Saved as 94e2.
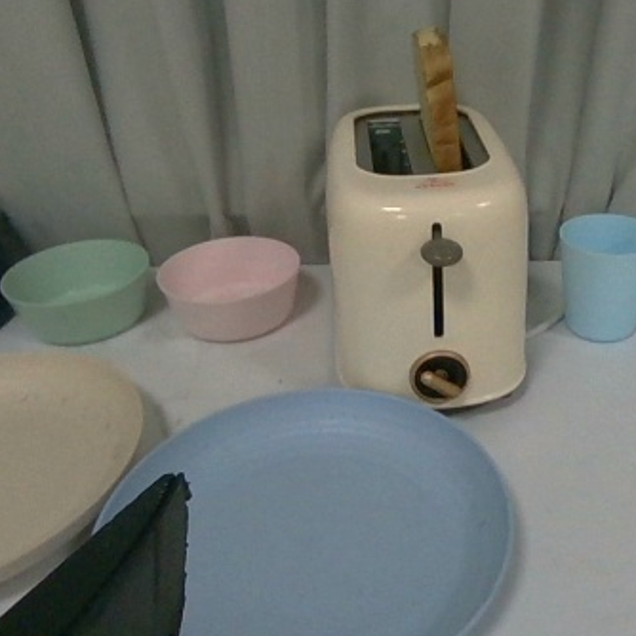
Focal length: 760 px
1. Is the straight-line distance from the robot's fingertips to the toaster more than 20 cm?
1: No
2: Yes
2
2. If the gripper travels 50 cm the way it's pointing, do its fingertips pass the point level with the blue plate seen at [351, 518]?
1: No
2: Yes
2
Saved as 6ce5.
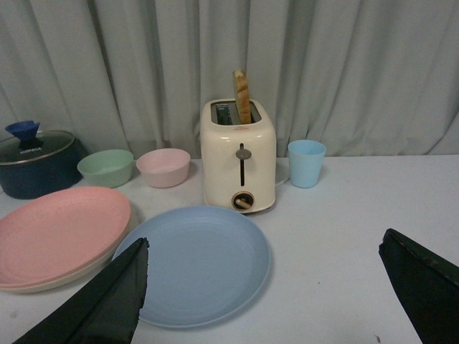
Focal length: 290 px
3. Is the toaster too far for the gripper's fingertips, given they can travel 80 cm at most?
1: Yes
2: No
2
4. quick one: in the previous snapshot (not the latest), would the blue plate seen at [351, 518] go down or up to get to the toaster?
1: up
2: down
1
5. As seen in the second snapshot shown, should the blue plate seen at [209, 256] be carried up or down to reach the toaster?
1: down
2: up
2
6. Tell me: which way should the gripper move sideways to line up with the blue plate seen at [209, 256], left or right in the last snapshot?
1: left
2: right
1
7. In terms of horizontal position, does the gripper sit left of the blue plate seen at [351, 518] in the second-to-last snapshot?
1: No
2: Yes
1
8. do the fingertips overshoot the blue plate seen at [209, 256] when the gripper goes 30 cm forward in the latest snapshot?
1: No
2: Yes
2
